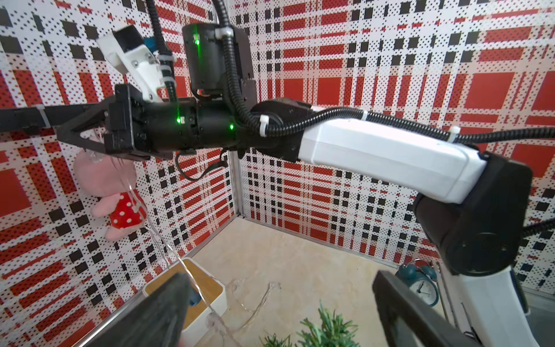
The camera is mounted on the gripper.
am i left of the plush pig at (x=114, y=192) -> no
how far forward along the tool axis is the plush pig at (x=114, y=192) relative to the finger tips
[mm] Leave out the unit. -> 260
